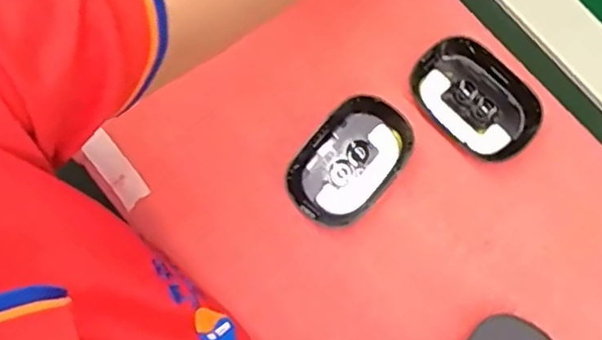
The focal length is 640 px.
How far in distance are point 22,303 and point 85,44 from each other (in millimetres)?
101

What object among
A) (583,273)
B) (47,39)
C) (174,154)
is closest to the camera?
(47,39)

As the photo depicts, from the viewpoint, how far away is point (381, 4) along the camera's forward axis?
0.434 metres

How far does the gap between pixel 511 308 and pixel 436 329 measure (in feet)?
0.162

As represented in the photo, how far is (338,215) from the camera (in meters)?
0.418

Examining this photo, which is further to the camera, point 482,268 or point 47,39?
point 482,268

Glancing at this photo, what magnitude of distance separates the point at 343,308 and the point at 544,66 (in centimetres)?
21.7

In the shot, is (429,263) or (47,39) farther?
(429,263)

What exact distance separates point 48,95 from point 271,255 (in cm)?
20.8

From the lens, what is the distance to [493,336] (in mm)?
387

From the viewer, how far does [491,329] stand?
0.388 m

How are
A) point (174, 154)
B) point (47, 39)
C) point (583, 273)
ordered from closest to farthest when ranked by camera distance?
point (47, 39), point (583, 273), point (174, 154)

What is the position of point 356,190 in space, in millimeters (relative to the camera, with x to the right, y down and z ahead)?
(37, 14, 420)

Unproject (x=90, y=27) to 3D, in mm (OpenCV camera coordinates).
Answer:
(-80, -54, 249)

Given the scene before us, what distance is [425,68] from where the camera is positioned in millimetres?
418

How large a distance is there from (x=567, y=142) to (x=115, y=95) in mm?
286

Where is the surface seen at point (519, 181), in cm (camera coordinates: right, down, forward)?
(14.3, 0.8, 40.5)

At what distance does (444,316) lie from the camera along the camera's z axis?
1.328ft

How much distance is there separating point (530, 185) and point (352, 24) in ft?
0.523

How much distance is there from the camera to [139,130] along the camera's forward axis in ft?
1.430

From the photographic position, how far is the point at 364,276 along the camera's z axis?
1.362 ft

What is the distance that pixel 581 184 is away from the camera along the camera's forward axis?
40.2cm
